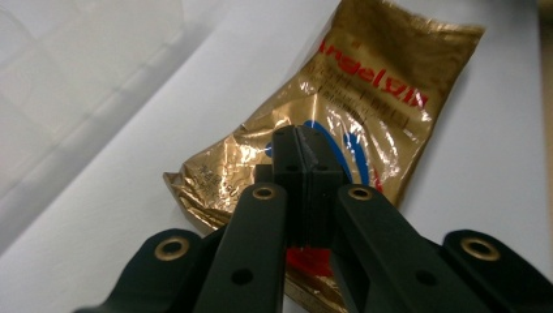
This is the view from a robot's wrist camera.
How far is the translucent wall at pixel x=67, y=85 away from point x=155, y=102 (mm)? If something is missing from the image, reply "not visible". -> 45
How far does point x=316, y=204 lie from the point of view of this shot (mm)? -> 79
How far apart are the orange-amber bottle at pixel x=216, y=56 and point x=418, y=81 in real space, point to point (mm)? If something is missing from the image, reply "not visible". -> not visible
For this image, is the pouch at pixel x=371, y=98 less than 200 mm away from the camera? Return a boolean. If something is missing from the image, reply "not visible". -> true
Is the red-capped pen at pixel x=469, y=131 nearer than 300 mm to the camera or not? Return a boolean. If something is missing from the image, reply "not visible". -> not visible
